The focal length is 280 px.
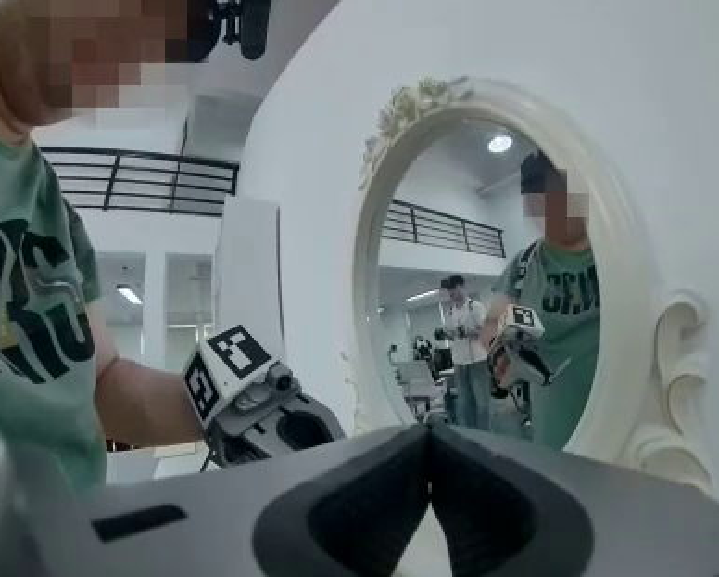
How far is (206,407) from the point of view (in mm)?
258

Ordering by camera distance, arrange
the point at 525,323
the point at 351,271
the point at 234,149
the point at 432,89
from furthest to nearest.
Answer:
the point at 234,149 → the point at 351,271 → the point at 432,89 → the point at 525,323

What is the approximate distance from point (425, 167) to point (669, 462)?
52.9cm

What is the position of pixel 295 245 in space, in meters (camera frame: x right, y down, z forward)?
(-0.244, -0.160, 1.083)

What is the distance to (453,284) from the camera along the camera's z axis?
1.379 ft

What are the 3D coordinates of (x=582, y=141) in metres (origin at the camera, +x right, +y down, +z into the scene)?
(0.209, -0.149, 0.199)

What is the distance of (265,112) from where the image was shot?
86.90 inches

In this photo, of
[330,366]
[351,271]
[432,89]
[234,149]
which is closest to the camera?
[432,89]

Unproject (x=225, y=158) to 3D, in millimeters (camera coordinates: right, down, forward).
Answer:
(-2028, -1861, 3925)

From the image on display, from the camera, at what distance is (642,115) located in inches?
6.26

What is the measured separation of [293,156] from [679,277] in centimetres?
132.0

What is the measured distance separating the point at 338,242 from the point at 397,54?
1.515 ft

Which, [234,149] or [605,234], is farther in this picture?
[234,149]

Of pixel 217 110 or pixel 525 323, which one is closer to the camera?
pixel 525 323

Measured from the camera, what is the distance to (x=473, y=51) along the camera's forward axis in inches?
13.33

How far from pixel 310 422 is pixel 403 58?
675 mm

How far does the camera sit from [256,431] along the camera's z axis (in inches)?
9.89

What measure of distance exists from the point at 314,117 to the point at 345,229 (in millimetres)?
593

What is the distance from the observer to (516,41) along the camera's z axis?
0.903 feet

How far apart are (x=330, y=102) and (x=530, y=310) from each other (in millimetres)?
896

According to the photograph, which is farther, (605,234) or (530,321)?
(530,321)

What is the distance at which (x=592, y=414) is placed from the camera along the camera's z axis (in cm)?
18.7

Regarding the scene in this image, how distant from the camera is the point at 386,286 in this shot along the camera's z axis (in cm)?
57.6
